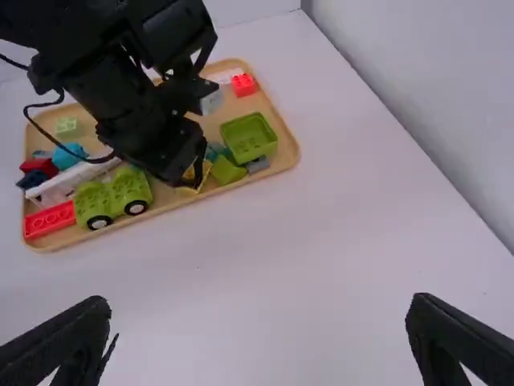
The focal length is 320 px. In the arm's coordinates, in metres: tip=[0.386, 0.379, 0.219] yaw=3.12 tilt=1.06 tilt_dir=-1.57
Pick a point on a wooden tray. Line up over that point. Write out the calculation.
Wooden tray: at (290, 145)
Going straight down, the gripper lands at: (271, 383)
Offset right in the image ≈ 0.035 m
Offset up in the image ≈ 0.301 m
Image right, in the arm's axes = (cos(yaw), sin(yaw)) = (cos(3.12), sin(3.12)) = (-1.000, 0.022)
Image up, in the arm's axes = (-sin(yaw), cos(yaw)) = (-0.022, -1.000)
Move = offset right * image right + offset up * image up = 0.035 * (-1.000, 0.022) + 0.301 * (-0.022, -1.000) = (-0.042, -0.300) m
Target = tip + move = (0.386, 0.379) + (-0.042, -0.300) = (0.344, 0.079) m
Distance to move = sqrt((-0.042)^2 + (-0.300)^2) = 0.303 m
Lined up before the move (within 0.02 m)? 0.303 >= 0.02, so no
